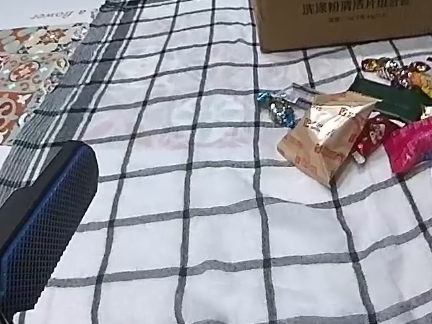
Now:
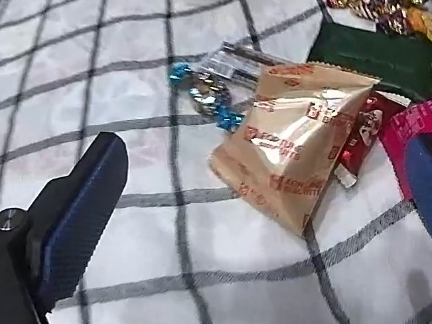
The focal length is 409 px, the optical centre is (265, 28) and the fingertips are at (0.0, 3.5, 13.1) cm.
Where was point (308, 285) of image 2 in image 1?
[329, 213]
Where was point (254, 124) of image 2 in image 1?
[309, 117]
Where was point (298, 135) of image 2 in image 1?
[333, 125]
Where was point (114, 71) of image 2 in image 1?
[217, 94]
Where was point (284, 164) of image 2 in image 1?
[323, 138]
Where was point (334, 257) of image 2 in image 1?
[347, 201]
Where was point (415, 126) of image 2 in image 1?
[403, 135]
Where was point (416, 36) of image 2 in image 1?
[415, 89]
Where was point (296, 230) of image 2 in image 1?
[326, 184]
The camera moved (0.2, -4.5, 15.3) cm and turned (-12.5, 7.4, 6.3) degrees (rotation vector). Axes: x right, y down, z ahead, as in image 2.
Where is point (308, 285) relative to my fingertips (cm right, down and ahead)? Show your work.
Same point in image 1: (329, 213)
Lens distortion: too large to triangulate
Depth ≈ 15.7 cm
Right of the camera ≈ 1.9 cm
Down from the camera ≈ 11.6 cm
Offset = (right, down, depth) − fingertips = (1.9, 11.6, 15.7) − (0.0, 3.5, 13.1) = (1.9, 8.1, 2.6) cm
Would closing now pinch that exact spot? no
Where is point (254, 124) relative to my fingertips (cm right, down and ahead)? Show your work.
Same point in image 1: (309, 117)
Lens distortion: small
Without the rotation = (309, 117) rotated by (12.5, -7.4, -6.3) degrees = (260, 24)
Disparity in y = 24 − 124 = -100 px
Pixels from centre = 24 − 28 = -4 px
Depth = (focal length × move down − pixels from centre × move ahead) ÷ disparity = (409 × (-4.5) − (-4) × 15.3) ÷ (-100) = (-1840.5 − (-61.2)) ÷ (-100) = -1779.3 ÷ (-100) = 17.8 cm
Right of the camera = (x − centre x) × depth ÷ focal length = (254 − 265) × 17.8 ÷ 409 = -0.5 cm
Down from the camera = (y − centre y) × depth ÷ focal length = (124 − 28) × 17.8 ÷ 409 = 4.2 cm
Offset = (right, down, depth) − fingertips = (-0.5, 4.2, 17.8) − (0.0, 3.5, 13.1) = (-0.5, 0.7, 4.7) cm
Would closing now pinch that exact spot? no
